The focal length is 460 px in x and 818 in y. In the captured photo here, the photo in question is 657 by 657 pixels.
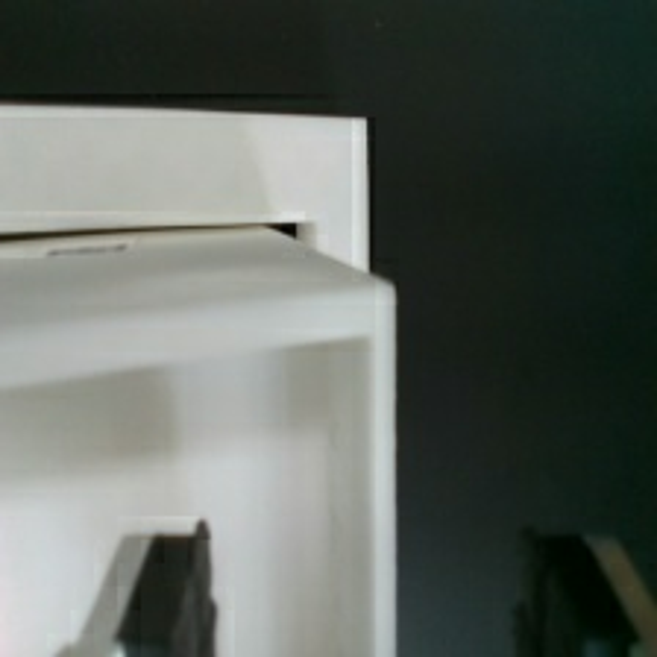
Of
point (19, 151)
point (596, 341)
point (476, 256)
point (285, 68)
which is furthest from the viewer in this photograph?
point (596, 341)

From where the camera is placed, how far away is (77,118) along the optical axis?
0.137 m

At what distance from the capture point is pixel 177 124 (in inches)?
5.75

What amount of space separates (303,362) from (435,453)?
0.245ft

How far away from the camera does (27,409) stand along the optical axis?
0.535 ft

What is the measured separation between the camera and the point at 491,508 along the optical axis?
0.233 m

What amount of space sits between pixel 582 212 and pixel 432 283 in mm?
87

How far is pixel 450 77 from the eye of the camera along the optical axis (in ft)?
0.678

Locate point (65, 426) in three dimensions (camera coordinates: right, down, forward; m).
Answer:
(-0.096, 0.021, 0.167)

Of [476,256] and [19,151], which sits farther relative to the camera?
[476,256]

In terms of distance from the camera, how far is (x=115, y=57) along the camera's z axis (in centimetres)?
16.4

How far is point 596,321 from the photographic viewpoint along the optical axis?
0.805ft

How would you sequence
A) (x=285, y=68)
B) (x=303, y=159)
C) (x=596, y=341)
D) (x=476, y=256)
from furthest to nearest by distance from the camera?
(x=596, y=341) > (x=476, y=256) > (x=285, y=68) > (x=303, y=159)

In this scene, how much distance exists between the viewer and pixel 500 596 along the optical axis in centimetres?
24.0

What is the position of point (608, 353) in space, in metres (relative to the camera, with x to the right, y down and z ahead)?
(0.148, 0.009, 0.250)

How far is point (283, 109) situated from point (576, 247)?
0.510 ft

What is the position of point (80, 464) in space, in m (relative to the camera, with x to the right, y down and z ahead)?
(-0.092, 0.029, 0.169)

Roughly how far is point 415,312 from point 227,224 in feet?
0.305

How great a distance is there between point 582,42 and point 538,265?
0.065 m

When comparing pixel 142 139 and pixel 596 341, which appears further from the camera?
pixel 596 341

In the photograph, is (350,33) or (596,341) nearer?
(350,33)

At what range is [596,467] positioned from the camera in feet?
0.831

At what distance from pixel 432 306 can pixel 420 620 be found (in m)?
0.086
